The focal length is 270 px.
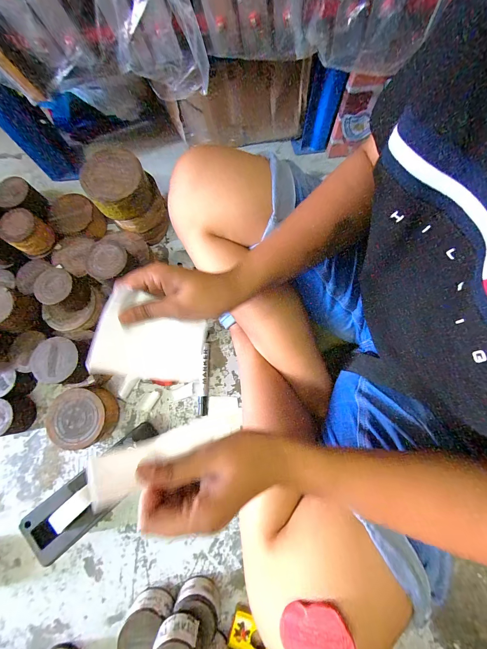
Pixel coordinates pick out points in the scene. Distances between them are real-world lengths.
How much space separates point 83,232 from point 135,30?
1.140 feet

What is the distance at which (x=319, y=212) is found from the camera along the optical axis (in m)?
0.298

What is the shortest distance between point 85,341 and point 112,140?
0.488 meters

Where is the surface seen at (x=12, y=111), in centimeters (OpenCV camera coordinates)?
(-38.8, -35.8, 45.4)

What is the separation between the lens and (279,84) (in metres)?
0.479

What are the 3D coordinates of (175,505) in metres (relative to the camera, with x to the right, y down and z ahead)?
(-0.051, 0.134, 0.200)

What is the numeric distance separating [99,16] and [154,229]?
11.18 inches

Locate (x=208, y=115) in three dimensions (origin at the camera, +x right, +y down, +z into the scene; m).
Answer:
(-0.068, -0.409, 0.527)

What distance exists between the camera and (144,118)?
580mm

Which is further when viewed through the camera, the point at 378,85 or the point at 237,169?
the point at 378,85

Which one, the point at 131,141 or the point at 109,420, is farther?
the point at 131,141

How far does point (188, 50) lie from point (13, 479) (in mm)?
731

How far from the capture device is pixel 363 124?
49.9 cm

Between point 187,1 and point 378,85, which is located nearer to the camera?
point 187,1

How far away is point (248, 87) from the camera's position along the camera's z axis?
1.587ft

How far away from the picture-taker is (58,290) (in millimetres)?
454

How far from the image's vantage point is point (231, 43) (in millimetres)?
338

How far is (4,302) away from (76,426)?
250 millimetres

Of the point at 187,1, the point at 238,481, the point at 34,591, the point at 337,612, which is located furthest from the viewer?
the point at 34,591

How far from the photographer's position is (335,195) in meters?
0.294

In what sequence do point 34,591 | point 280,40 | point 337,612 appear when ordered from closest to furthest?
1. point 337,612
2. point 280,40
3. point 34,591

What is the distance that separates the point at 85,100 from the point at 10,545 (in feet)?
2.740

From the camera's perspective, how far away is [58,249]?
1.736ft
